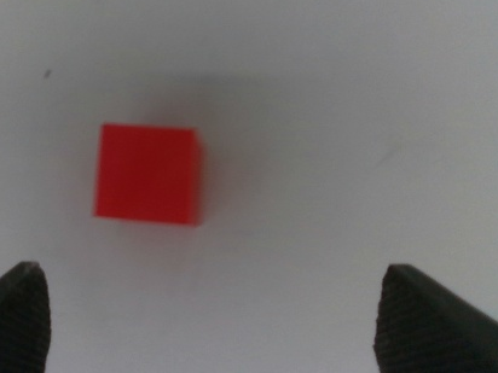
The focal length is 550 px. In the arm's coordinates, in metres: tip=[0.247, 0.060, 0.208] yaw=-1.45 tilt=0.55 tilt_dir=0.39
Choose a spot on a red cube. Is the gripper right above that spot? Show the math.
Red cube: at (150, 157)
Spot straight below the gripper: (250, 270)
Error right in the picture ≈ -0.043 m
Error up in the picture ≈ 0.053 m
Picture right, in the arm's axes = (cos(yaw), sin(yaw)) = (cos(-1.45), sin(-1.45)) = (0.121, -0.993)
Picture up, in the arm's axes = (-sin(yaw), cos(yaw)) = (0.993, 0.121)
Move = error right × picture right + error up × picture up = -0.043 × (0.121, -0.993) + 0.053 × (0.993, 0.121) = (0.047, 0.049) m
Target = tip + move = (0.247, 0.060) + (0.047, 0.049) = (0.294, 0.109) m
Length of the move = √(0.047² + 0.049²) = 0.068 m
Lined up (within 0.02 m)? 0.068 ≥ 0.02, so no
